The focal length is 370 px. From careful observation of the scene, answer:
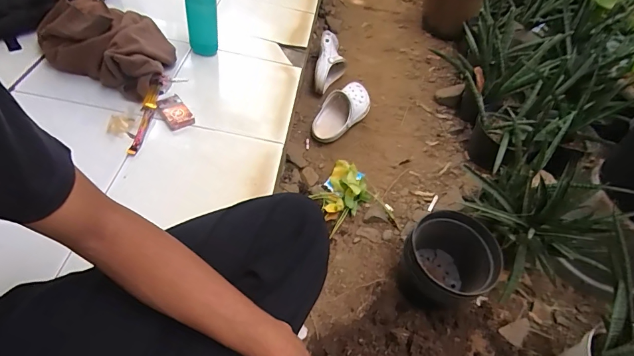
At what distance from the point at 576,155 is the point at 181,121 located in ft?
3.450

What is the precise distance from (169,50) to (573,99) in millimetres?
1198

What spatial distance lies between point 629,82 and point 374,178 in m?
0.867

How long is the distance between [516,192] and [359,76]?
0.720m

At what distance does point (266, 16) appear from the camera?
1186mm

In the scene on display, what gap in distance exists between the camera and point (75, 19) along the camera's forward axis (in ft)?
2.656

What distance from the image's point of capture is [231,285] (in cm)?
43.8

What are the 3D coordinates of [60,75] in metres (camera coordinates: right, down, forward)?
(-0.588, -0.235, 0.851)

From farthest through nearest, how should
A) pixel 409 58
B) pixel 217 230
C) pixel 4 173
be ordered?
pixel 409 58, pixel 217 230, pixel 4 173

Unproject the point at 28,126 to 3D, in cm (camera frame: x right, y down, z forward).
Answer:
(-24.3, -4.3, 31.3)

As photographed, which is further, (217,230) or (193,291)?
(217,230)

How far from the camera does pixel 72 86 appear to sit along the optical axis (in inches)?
33.20

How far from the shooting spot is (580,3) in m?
1.321

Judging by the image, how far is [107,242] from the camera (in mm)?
390

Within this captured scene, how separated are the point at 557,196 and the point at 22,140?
0.787 meters

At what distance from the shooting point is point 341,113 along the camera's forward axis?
114.9 centimetres

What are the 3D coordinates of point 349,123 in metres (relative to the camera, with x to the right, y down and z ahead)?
(0.095, -0.162, 1.097)

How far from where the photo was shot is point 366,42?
147.8 cm

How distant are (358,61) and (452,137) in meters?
0.459

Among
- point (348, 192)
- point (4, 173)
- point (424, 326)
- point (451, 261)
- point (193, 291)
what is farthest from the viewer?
point (348, 192)

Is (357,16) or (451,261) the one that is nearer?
(451,261)

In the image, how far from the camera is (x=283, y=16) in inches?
45.93
